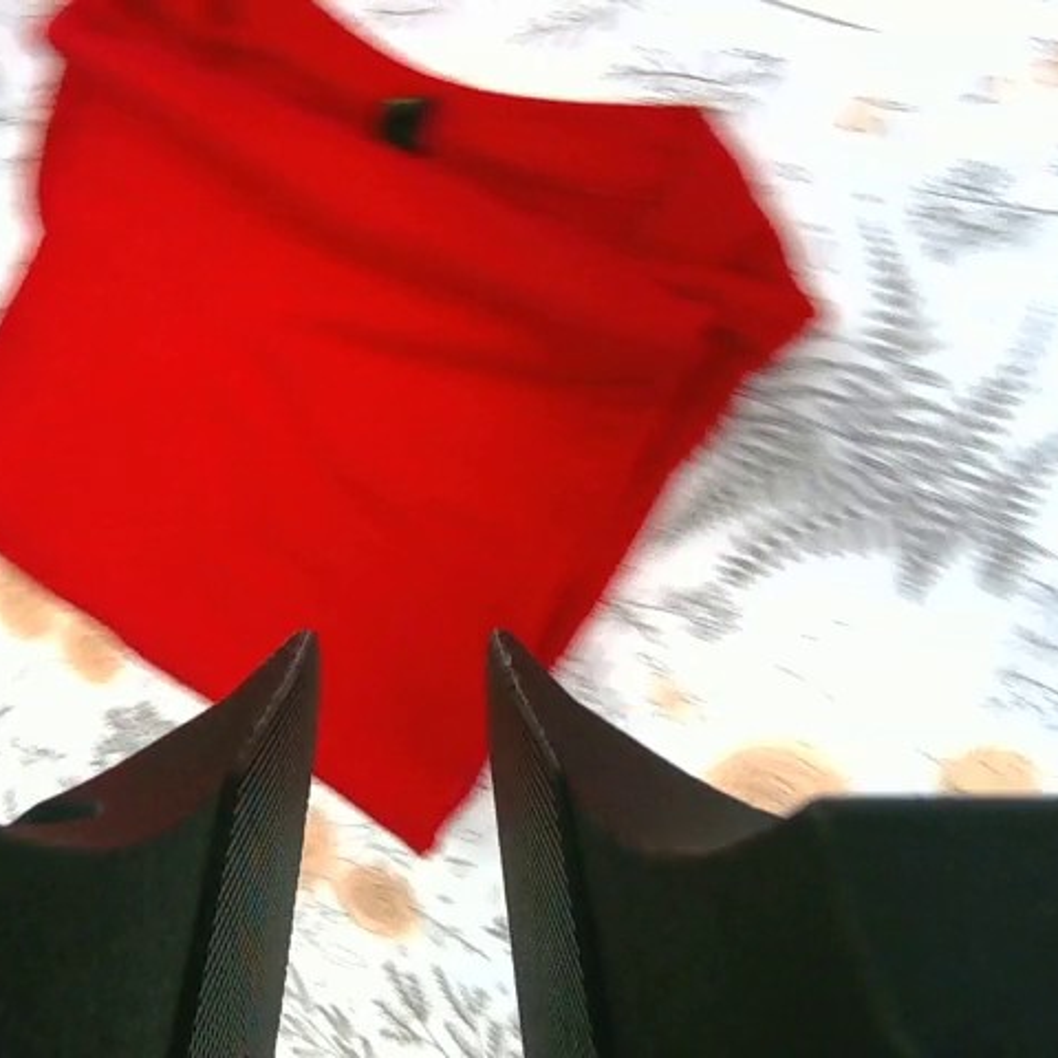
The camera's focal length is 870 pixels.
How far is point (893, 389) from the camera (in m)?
0.218
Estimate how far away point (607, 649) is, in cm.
26.0
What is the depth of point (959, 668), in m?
0.224
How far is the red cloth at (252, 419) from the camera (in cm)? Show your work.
Actual size: about 21.3 cm
Edges: (107, 622), (486, 93)
Apparent size = sqrt((486 - 107)^2 + (622 - 93)^2) = 651 px
Depth = focal length * actual size / apparent size = 870 * 21.3 / 651 = 28.5 cm
